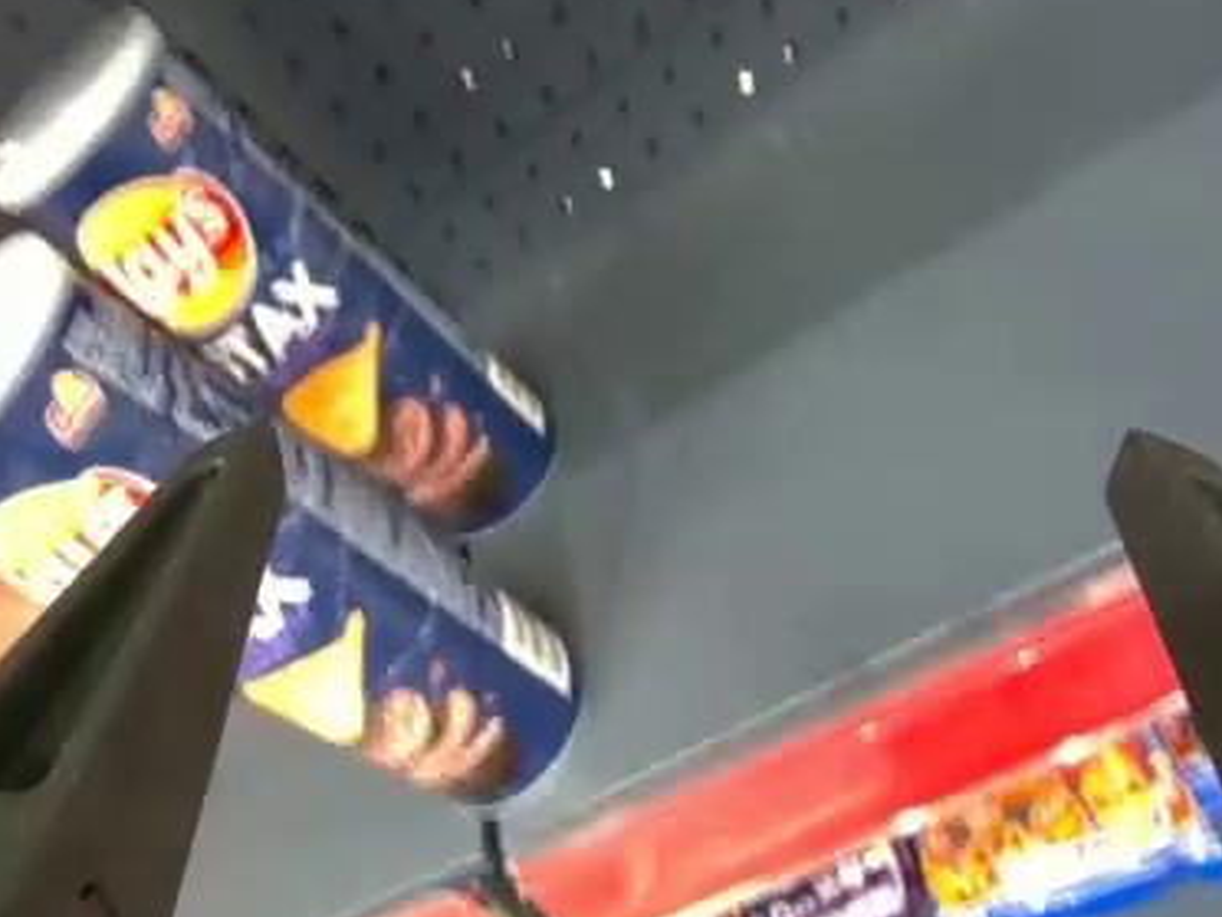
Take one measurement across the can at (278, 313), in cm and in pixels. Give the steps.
Real span: about 21.4 cm
Edge pixels: (41, 82), (495, 525)
Apparent span = sqrt((495 - 41)^2 + (525 - 82)^2) = 634 px
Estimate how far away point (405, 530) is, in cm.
31.7
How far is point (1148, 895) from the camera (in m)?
0.613
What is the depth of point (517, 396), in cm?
42.9
